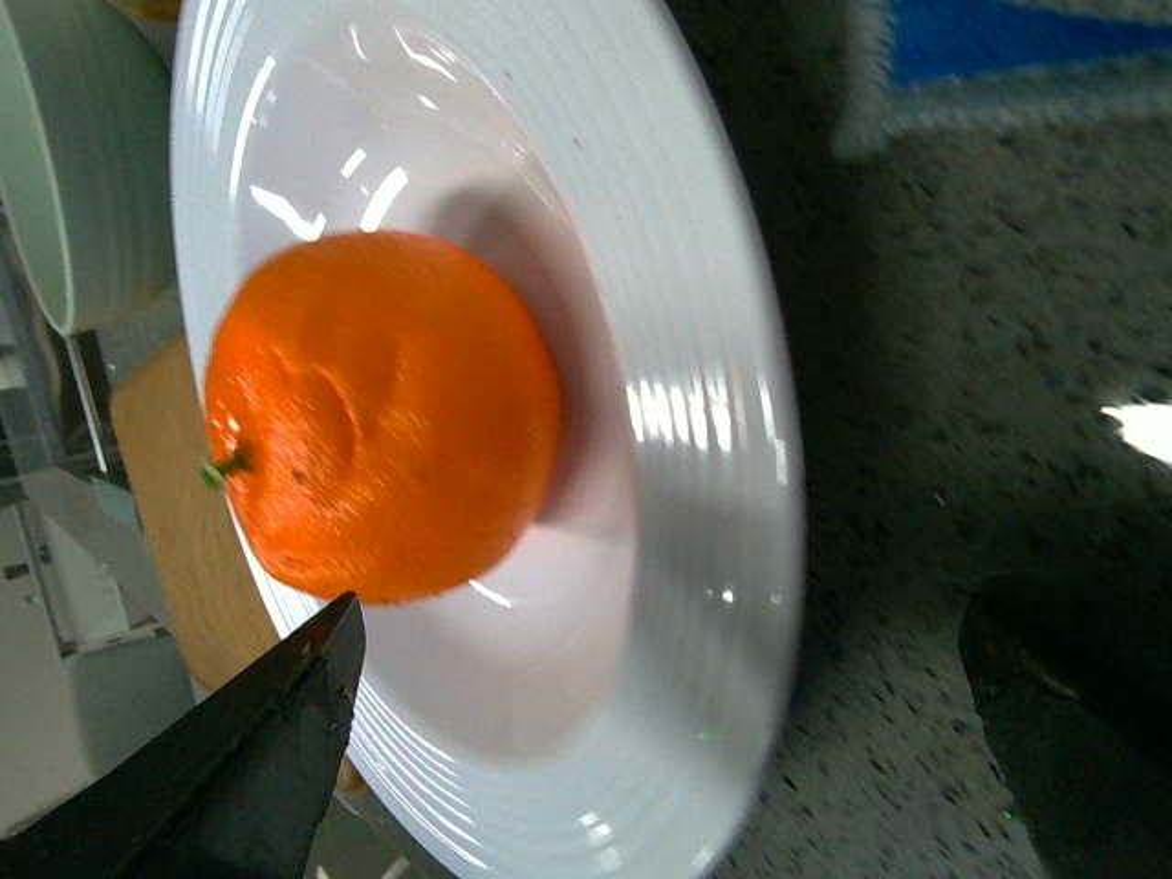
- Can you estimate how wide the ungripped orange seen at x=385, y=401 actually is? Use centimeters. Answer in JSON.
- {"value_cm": 6.5}
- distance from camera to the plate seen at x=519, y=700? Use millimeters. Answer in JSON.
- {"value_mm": 163}
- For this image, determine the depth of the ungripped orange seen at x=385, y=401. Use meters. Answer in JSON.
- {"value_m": 0.117}
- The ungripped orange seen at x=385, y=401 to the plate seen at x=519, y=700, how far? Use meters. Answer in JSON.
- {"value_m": 0.081}
